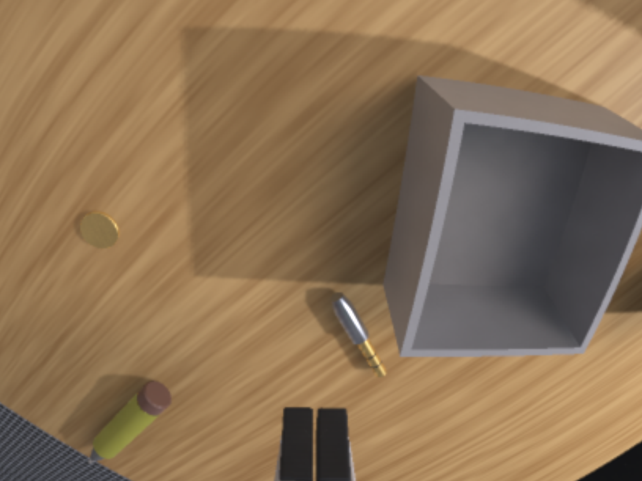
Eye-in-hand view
Where along the depth axis is the coin seen at column 99, row 230, counting from the camera?
20.1 centimeters.
The tray seen at column 513, row 220 and the surface at column 217, row 60: distance?
14.1 centimeters.
how far away is the surface at column 488, row 223 from the camera in this shot
20.7 centimeters.
If I'm looking through this camera, how far away is the tray seen at column 513, row 220?
20.7 centimeters.
What distance is the marker seen at column 131, row 420 from the camera at?
24.6 centimeters.
Looking at this photo, is the surface at column 90, row 121 or the plug seen at column 356, row 330 farther from where the picture was taken?
The plug seen at column 356, row 330.
